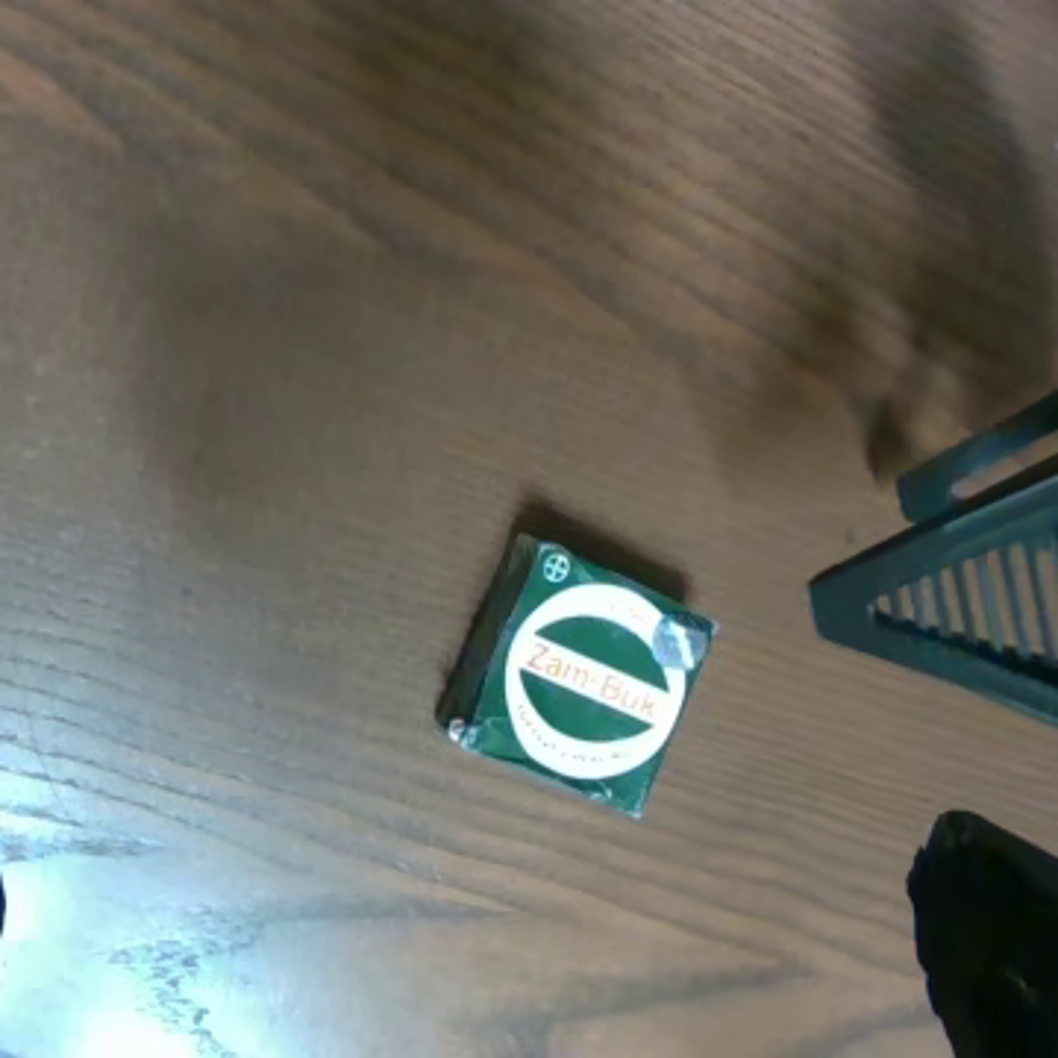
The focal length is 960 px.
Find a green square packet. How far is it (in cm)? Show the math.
Pixel: (589, 648)
Edges: (471, 630), (679, 717)
Size in the image = sqrt((679 - 471)^2 + (717 - 630)^2) = 225 px
Physical size: about 6.5 cm
Depth = focal length * physical size / size in the image = 960 * 6.5 / 225 = 27.7 cm
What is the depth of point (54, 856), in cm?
25.2
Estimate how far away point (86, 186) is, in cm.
25.4
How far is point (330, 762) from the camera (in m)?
0.274
